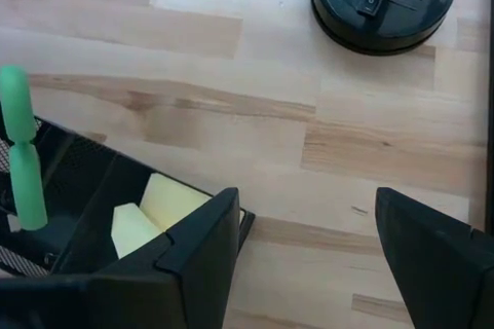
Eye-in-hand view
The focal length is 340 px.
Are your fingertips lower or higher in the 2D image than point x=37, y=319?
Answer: Higher.
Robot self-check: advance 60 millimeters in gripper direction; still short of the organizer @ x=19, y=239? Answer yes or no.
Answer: Yes.
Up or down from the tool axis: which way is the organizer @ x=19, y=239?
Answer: Down.
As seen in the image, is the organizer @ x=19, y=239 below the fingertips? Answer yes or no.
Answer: Yes.
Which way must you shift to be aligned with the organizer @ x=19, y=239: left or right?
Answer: Left.
